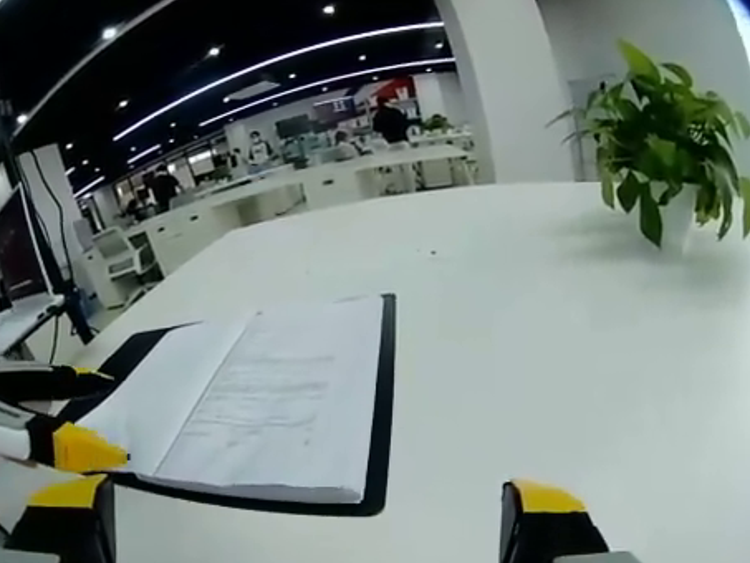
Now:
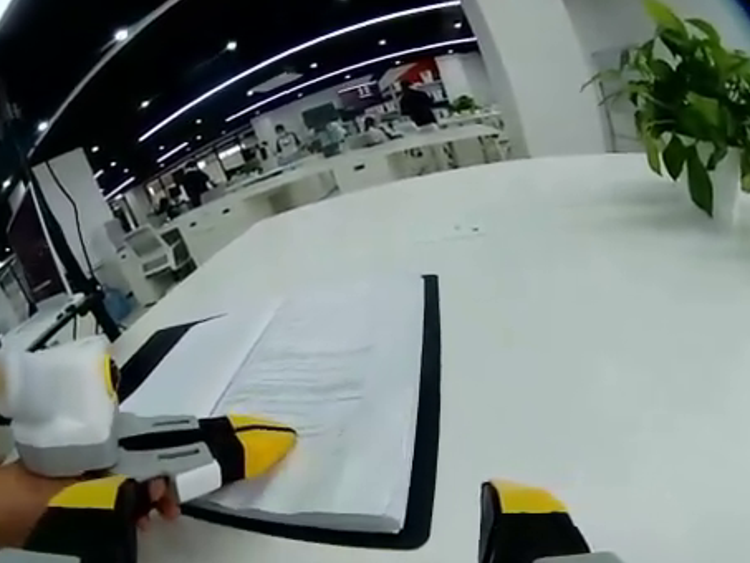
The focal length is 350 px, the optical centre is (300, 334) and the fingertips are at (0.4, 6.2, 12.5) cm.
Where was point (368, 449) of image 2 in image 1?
[331, 437]
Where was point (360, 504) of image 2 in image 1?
[324, 480]
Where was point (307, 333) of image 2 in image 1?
[276, 342]
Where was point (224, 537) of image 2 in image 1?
[203, 512]
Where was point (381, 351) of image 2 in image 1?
[343, 360]
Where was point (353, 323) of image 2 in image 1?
[318, 335]
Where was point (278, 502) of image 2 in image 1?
[251, 480]
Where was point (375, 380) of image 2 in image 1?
[337, 382]
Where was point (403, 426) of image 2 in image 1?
[360, 419]
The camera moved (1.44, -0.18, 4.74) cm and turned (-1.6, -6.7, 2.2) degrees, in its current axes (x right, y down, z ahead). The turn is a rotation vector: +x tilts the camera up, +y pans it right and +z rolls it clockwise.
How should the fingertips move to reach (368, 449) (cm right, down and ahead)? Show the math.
Match in image 1: (331, 437)
Lens distortion: too large to triangulate
Depth ≈ 21.1 cm
Right of the camera ≈ 4.4 cm
Down from the camera ≈ 7.3 cm
From the fingertips = (right, down, depth) - fingertips = (4.4, 7.3, 21.1) - (0.4, 6.2, 12.5) = (4.0, 1.1, 8.6) cm
If I closed now, would that point be between the fingertips? no
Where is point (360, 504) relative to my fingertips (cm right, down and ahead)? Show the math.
Match in image 1: (324, 480)
Lens distortion: too large to triangulate
Depth ≈ 17.8 cm
Right of the camera ≈ 3.4 cm
Down from the camera ≈ 9.5 cm
From the fingertips = (right, down, depth) - fingertips = (3.4, 9.5, 17.8) - (0.4, 6.2, 12.5) = (3.0, 3.3, 5.3) cm
If I closed now, would that point be between the fingertips? no
